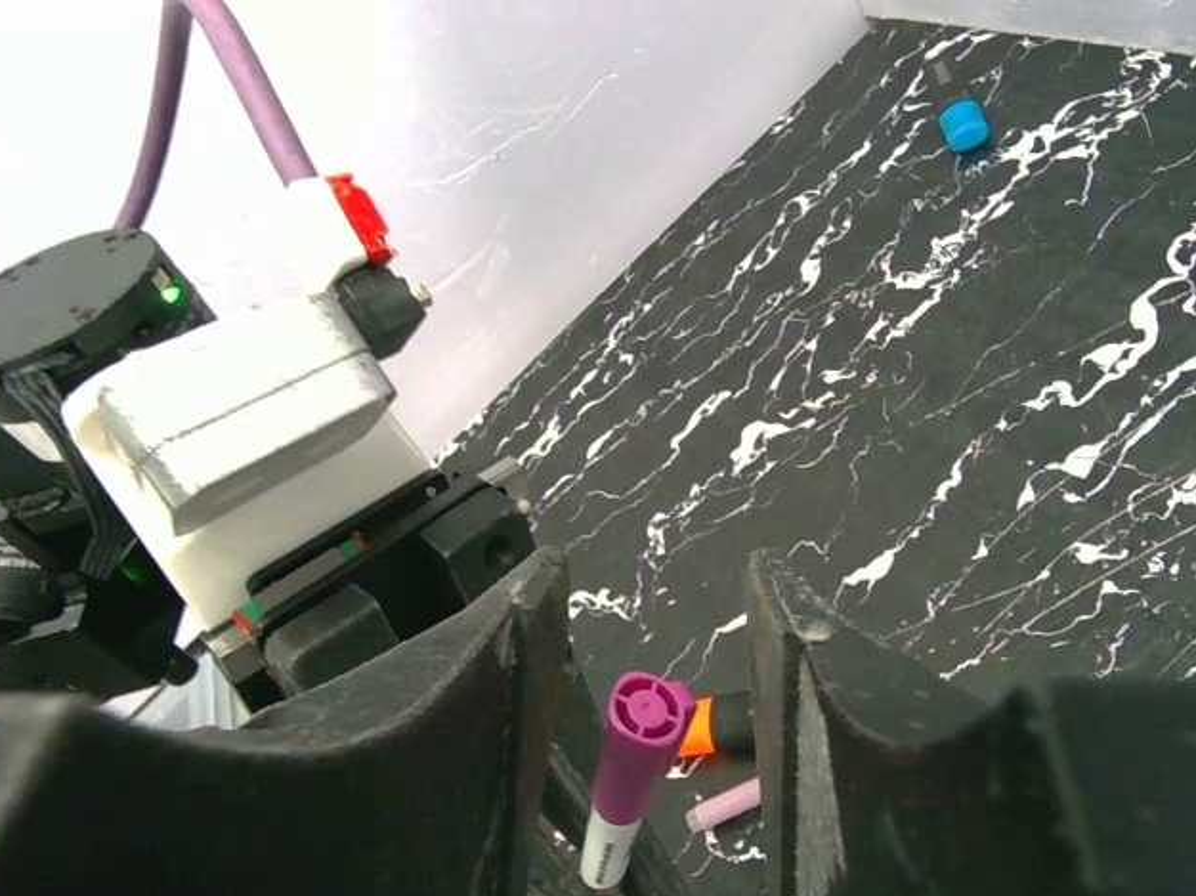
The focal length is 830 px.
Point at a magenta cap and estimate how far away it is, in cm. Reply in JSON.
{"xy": [652, 705], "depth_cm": 12.5}
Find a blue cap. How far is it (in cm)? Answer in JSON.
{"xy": [961, 119], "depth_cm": 54.1}
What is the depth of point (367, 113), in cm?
58.7
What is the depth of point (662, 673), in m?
0.444
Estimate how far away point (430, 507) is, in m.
0.189
